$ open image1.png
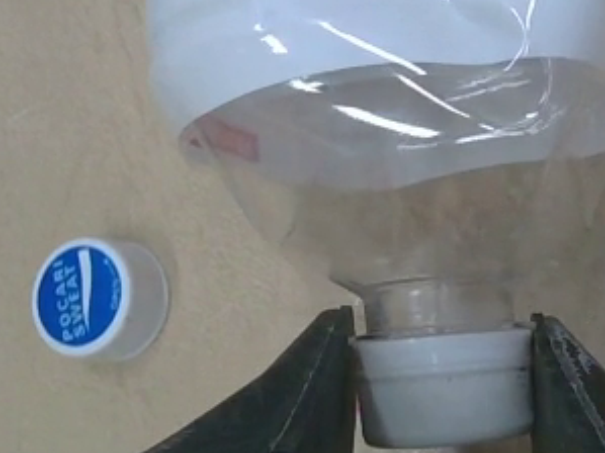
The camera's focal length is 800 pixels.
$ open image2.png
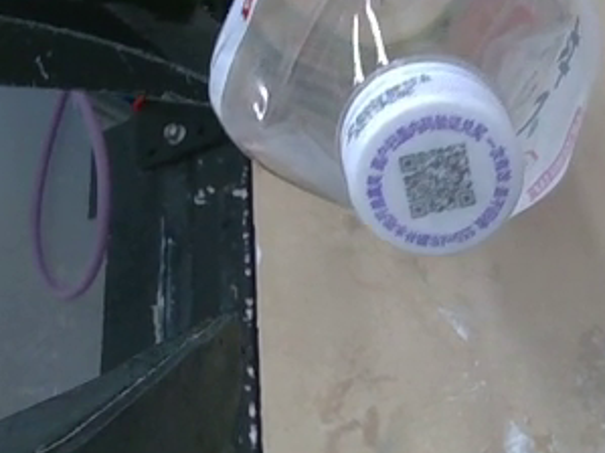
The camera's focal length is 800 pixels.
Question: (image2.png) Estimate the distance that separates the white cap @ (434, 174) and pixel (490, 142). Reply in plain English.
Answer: 0.010 meters or so.

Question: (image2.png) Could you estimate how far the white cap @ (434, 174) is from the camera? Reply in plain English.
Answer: 0.124 meters, roughly.

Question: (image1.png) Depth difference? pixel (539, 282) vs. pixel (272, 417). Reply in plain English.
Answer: Roughly 0.075 meters.

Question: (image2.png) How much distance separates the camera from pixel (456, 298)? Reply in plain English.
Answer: 0.384 meters, roughly.

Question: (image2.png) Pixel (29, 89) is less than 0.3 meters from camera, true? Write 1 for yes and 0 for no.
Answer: 0

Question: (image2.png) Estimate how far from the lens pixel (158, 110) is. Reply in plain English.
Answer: Estimated at 0.548 meters.

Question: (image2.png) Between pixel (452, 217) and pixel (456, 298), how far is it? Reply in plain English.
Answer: Approximately 0.264 meters.

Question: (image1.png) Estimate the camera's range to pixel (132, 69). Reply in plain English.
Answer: Pixel (132, 69) sits about 0.228 meters away.

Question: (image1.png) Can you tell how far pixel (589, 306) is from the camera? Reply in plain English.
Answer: Somewhere near 0.165 meters.

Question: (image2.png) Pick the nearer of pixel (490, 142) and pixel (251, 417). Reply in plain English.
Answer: Pixel (490, 142) is in front.

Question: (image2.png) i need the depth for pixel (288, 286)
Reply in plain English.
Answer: The depth is 0.449 meters.

